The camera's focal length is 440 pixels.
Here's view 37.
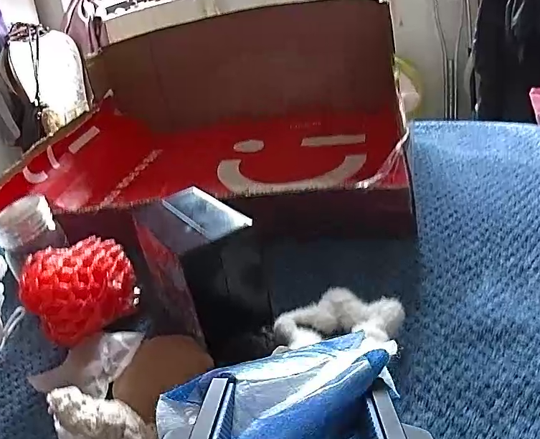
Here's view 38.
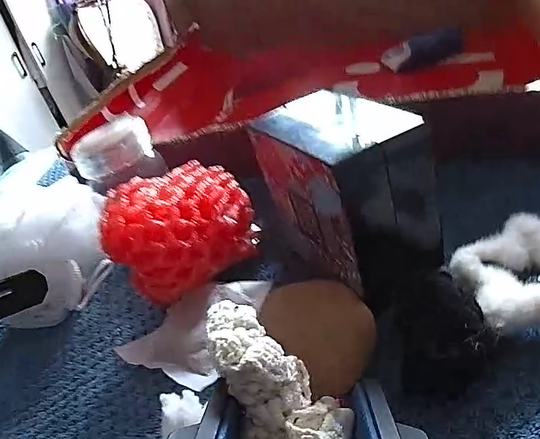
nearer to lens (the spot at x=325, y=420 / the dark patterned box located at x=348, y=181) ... the spot at x=325, y=420
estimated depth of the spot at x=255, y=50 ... 19.5 inches
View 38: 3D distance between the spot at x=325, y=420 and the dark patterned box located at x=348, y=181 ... 2.8 inches
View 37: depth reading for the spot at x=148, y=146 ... 20.9 inches
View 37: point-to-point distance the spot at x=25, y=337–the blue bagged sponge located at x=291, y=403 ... 9.4 inches
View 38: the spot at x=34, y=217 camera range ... 8.5 inches
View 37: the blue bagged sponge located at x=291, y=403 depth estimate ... 4.0 inches
